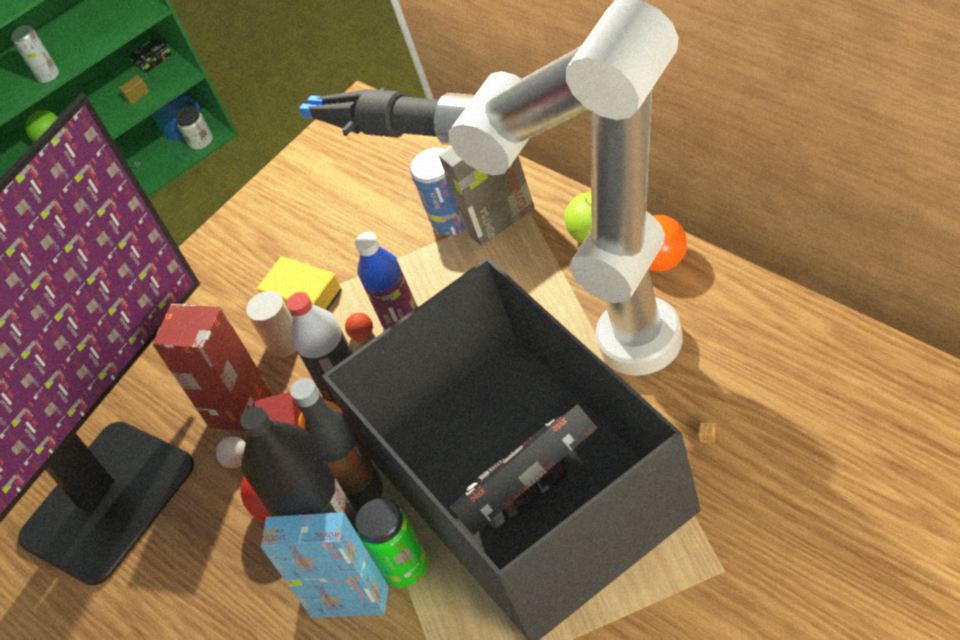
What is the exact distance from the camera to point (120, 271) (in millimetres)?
1897

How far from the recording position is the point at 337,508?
5.752 ft

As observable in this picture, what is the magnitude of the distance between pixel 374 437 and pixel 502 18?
790 mm

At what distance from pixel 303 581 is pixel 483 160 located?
546mm

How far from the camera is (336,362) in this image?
1.945 meters

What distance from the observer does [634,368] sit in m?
1.915

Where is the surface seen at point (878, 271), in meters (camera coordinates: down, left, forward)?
(-0.068, -0.555, 2.067)

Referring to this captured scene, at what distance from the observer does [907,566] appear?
1.679 meters

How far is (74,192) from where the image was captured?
70.56 inches

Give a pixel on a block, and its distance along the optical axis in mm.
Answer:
(707, 432), 1831 mm

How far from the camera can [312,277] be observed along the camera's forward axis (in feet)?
6.978

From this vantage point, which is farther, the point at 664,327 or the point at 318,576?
the point at 664,327

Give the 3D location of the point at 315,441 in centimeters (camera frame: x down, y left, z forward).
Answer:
(14.7, 19.9, 179.5)

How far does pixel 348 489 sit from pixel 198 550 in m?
0.228

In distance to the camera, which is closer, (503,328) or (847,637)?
(847,637)

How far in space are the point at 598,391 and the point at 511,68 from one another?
2.380 feet

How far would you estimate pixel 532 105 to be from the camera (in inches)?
65.06
